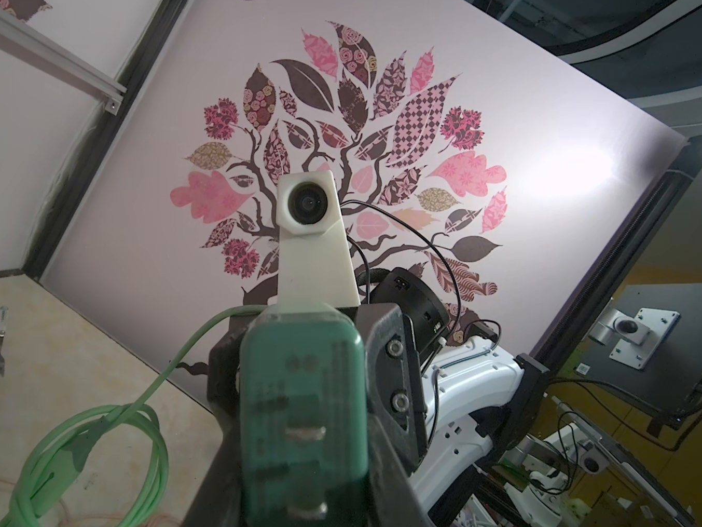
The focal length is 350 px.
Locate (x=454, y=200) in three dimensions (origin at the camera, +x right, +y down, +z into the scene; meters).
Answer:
(0.206, -0.123, 0.748)

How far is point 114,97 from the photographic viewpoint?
647mm

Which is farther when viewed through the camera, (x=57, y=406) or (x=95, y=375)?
(x=95, y=375)

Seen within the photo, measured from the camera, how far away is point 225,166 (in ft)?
2.372

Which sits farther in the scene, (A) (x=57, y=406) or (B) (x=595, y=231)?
(B) (x=595, y=231)

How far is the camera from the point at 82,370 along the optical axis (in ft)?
1.824

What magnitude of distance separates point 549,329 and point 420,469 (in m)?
0.464

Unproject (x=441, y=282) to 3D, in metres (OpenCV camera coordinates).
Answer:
(0.181, 0.034, 0.761)

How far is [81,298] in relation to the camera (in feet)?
2.401

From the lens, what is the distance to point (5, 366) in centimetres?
46.4

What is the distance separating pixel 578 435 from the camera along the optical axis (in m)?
0.818

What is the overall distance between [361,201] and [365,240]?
78mm

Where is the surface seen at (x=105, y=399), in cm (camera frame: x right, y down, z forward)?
(-41.5, 21.4, 54.4)

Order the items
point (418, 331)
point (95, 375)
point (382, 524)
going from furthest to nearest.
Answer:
point (95, 375) > point (418, 331) > point (382, 524)

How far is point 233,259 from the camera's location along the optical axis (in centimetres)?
74.1

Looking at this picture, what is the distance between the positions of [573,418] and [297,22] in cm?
96.2

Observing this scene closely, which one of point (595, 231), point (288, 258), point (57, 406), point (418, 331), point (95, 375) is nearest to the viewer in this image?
point (288, 258)

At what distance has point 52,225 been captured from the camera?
693 mm

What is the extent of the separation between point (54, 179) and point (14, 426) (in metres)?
0.497

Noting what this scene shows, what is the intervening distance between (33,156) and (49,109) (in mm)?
95

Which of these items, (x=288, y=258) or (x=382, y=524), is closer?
(x=382, y=524)

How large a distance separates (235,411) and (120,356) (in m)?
0.699

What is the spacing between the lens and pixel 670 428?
58.7cm
